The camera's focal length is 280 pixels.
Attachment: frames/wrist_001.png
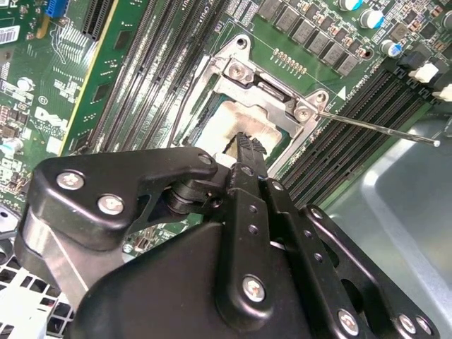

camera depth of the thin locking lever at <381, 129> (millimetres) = 170
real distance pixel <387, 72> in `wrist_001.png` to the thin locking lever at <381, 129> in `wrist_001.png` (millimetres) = 34
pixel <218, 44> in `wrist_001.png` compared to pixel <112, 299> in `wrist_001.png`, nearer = pixel <112, 299> in `wrist_001.png`
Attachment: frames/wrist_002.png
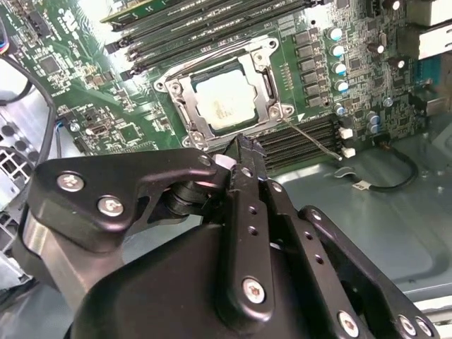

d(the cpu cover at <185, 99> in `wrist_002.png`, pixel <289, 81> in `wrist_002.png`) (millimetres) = 85
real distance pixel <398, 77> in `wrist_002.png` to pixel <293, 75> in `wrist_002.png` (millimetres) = 86
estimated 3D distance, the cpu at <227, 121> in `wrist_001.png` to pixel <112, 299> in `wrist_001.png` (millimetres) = 126
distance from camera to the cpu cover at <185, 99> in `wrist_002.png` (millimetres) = 226
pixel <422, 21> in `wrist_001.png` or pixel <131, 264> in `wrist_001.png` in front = pixel <131, 264> in `wrist_001.png`
